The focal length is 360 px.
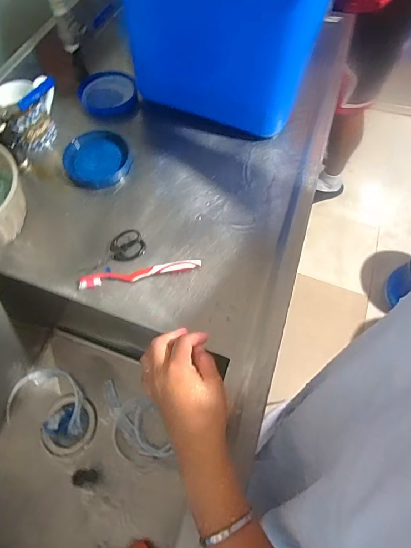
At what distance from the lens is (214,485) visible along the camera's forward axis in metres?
0.337

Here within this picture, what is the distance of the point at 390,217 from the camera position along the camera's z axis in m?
1.683

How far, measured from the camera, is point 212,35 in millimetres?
515

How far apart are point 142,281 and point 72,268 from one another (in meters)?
0.119

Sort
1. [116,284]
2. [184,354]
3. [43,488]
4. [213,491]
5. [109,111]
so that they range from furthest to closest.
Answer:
1. [43,488]
2. [109,111]
3. [116,284]
4. [184,354]
5. [213,491]

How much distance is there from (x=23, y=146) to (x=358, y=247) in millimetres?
1406

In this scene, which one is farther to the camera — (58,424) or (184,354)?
(58,424)

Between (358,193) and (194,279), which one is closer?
(194,279)

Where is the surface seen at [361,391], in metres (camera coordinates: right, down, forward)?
(0.119, 0.087, 0.298)

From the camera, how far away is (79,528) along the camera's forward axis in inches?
30.64

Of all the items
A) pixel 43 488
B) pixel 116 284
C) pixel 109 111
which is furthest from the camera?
pixel 43 488

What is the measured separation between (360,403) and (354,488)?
2.55 inches

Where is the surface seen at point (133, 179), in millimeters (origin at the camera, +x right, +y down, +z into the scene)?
(-133, -177, 633)

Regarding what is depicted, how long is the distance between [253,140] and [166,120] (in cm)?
18.4

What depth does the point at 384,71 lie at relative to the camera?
3.483 ft

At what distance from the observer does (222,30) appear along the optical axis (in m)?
0.504

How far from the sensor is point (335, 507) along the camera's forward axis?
250mm

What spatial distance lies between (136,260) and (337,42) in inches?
33.24

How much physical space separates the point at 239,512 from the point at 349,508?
0.125 meters

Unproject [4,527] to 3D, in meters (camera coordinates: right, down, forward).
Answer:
(-0.395, 0.483, 0.750)

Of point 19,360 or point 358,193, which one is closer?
point 19,360

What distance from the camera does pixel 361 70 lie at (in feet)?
3.418

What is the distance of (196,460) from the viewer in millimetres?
346
